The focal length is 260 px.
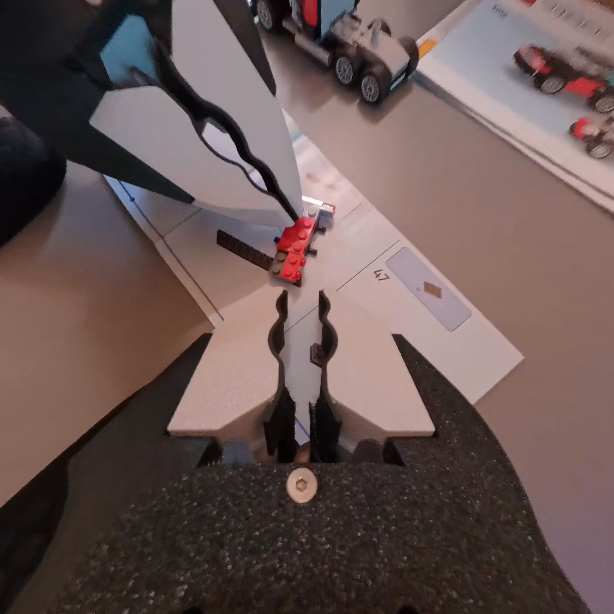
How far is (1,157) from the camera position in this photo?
0.170m

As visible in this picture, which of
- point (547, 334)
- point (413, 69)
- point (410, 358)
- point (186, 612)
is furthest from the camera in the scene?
point (413, 69)

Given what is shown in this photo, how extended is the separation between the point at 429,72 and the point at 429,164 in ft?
0.229

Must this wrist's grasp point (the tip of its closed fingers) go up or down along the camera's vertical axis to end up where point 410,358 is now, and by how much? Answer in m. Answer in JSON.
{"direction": "down", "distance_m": 0.025}

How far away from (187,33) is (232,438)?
0.137 m

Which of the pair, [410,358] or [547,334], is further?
[547,334]

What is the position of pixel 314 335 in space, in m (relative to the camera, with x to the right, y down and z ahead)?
(0.004, 0.017, 0.152)

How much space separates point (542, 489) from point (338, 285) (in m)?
0.146

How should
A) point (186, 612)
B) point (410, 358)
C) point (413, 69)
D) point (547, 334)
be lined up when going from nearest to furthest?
1. point (186, 612)
2. point (410, 358)
3. point (547, 334)
4. point (413, 69)

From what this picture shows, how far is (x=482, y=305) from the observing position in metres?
0.149

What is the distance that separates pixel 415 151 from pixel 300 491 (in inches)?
7.89

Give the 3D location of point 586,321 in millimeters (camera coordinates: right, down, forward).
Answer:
(156, 8, 144)

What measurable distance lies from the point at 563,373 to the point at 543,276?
2.15 inches

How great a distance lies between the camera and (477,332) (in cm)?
14.7

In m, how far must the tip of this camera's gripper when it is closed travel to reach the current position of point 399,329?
0.060

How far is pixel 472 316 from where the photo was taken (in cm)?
14.8

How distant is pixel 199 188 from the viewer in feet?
0.376

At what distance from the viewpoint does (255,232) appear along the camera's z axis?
16.8cm

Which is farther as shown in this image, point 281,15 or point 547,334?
point 281,15

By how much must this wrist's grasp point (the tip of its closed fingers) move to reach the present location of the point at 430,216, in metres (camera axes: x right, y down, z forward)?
(0.080, -0.049, 0.018)

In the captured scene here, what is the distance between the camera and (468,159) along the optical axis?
0.169m

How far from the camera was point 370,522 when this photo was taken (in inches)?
1.79

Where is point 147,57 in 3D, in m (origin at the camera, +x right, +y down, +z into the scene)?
(-0.064, -0.101, 0.104)

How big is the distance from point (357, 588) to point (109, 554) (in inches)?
1.55

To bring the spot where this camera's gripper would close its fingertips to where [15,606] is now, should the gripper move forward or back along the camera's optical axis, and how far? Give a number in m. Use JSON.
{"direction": "back", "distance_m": 0.106}

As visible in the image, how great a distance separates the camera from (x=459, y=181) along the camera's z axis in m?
0.167
